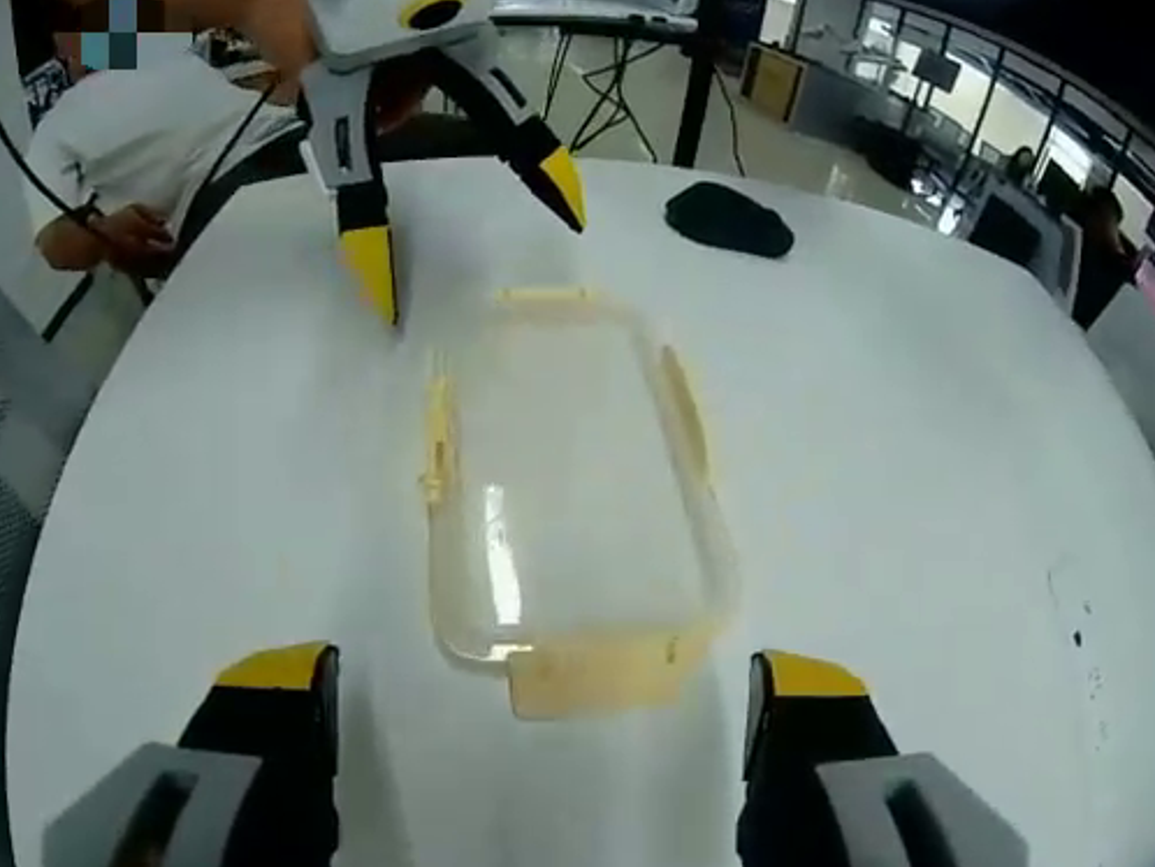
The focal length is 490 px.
Would you mind estimating how wide the container seen at (580, 548) is? No need to be exact.
12 cm

From where this photo was taken, how far away is the container seen at (580, 548)? No need to be exact.
18 cm

